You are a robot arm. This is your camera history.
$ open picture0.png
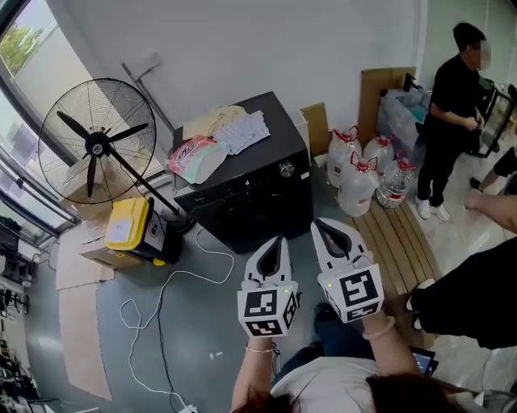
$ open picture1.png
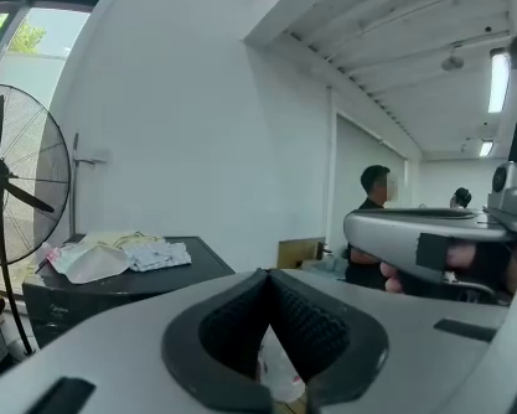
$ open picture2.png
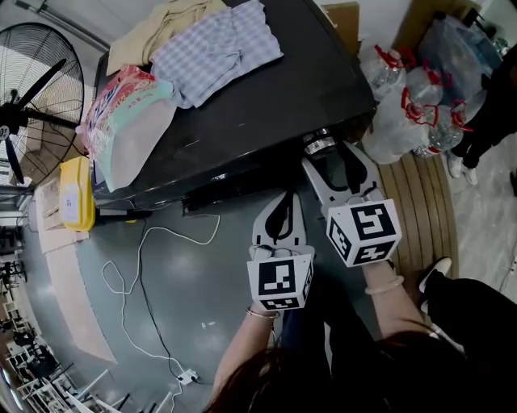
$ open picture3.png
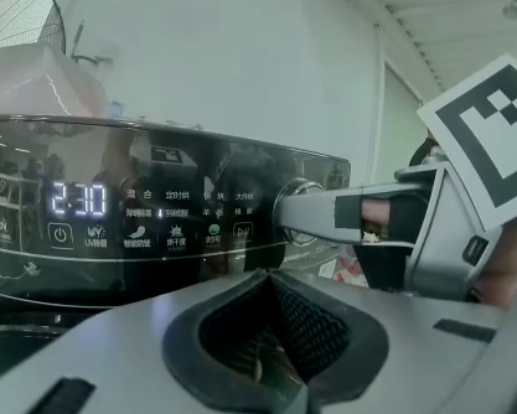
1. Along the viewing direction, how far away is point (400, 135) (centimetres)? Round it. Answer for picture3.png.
195 cm
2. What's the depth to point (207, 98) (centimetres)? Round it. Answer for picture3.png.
75 cm
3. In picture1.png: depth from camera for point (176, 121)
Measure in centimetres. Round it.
102 cm
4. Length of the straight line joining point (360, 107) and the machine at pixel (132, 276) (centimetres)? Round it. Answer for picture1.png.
283 cm
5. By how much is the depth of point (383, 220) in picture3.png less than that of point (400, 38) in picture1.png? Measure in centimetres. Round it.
96 cm
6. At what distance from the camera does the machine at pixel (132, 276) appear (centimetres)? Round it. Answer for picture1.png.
45 cm
